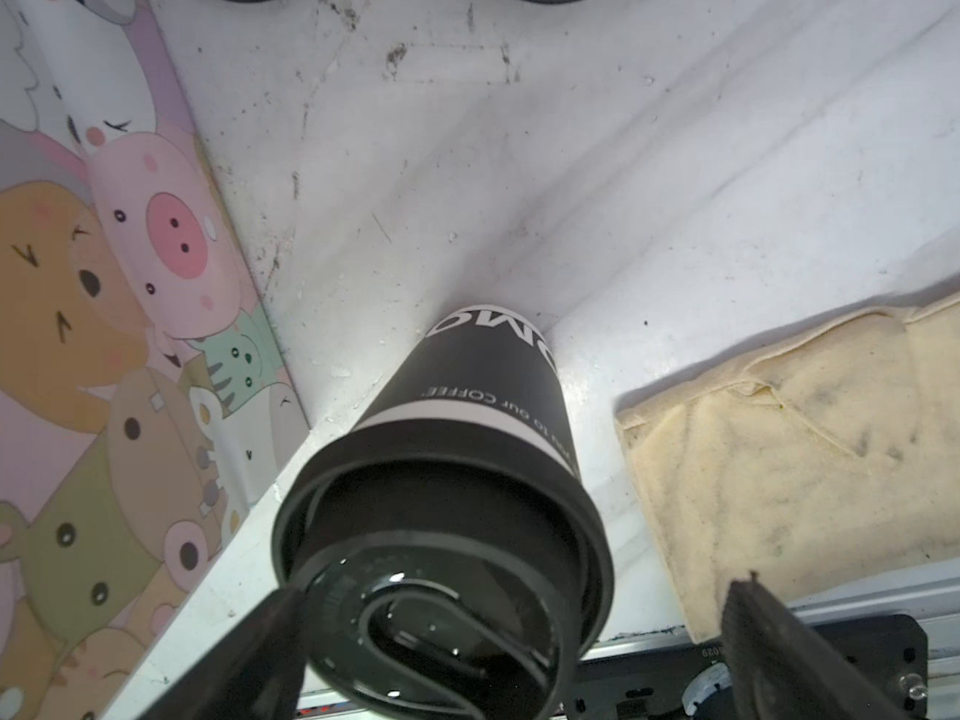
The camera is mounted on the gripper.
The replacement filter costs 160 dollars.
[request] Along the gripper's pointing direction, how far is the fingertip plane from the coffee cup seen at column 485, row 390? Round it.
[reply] The forward offset of the coffee cup seen at column 485, row 390 from the gripper's fingertips along the approach axis is 4 cm.
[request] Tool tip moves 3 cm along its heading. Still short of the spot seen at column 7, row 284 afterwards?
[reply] Yep.
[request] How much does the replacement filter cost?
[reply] The replacement filter costs 160 dollars.
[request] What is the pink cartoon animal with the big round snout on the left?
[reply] It is a pig.
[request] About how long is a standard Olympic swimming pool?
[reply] A standard Olympic swimming pool is 50 metres long.
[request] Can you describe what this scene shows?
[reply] A black coffee cup with a dark lid stands on a pale, marble-look surface marked with specks of dirt. A colourful sheet printed with cartoon animals lies on the left, and a yellowish piece of fabric lies on the right. Dark gripper fingers are visible at the bottom.
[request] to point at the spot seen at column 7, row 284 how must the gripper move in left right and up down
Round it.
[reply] To face the spot seen at column 7, row 284 head-on, the hand should translate 12 cm left and 4 cm up.
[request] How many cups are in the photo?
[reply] Just one.
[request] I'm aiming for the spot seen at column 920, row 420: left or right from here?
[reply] To bring the tool in line with the spot seen at column 920, row 420, nudge it right.
